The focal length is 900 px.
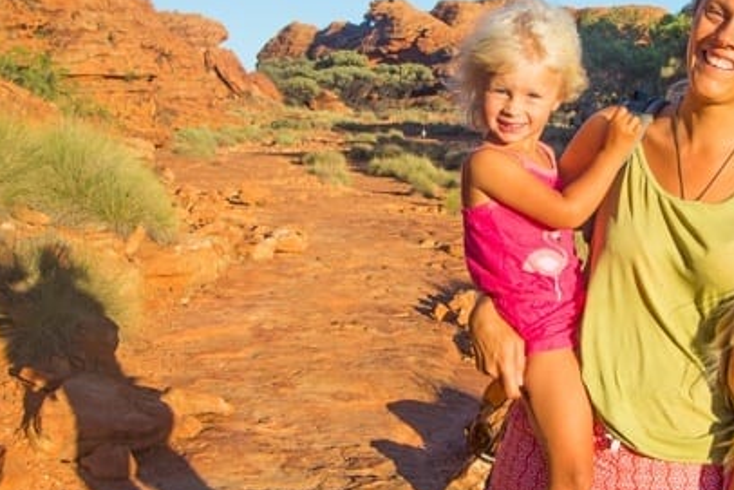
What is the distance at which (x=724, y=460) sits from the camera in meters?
1.65

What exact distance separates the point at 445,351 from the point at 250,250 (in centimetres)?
344

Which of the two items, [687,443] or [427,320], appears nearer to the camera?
[687,443]

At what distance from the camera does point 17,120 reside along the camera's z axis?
10.0m

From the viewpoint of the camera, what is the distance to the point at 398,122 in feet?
131

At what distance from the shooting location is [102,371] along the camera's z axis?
19.0ft

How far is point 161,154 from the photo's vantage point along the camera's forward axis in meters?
19.5

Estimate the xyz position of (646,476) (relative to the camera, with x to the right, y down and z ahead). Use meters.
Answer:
(0.54, 0.45, 1.69)

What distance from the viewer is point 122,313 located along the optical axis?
6735mm

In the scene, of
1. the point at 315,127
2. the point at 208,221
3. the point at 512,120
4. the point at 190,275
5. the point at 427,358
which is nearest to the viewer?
the point at 512,120

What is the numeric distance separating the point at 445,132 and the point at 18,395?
96.0ft

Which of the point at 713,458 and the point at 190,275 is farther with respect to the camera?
the point at 190,275

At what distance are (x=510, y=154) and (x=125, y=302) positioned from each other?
17.5ft

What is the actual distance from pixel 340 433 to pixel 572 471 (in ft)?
12.1

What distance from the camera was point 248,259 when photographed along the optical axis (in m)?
9.70

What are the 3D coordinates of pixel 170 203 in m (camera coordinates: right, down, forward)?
(-2.19, -0.48, 10.68)

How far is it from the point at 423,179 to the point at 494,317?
15692 mm

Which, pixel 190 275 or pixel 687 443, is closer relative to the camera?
pixel 687 443

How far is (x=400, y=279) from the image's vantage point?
9.25 meters

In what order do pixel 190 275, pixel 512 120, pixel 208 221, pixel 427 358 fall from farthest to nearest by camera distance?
pixel 208 221 > pixel 190 275 > pixel 427 358 > pixel 512 120

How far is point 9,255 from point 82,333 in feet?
3.47

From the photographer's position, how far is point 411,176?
18148 millimetres

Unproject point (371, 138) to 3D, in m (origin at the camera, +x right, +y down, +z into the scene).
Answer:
(0.20, -3.53, 29.82)
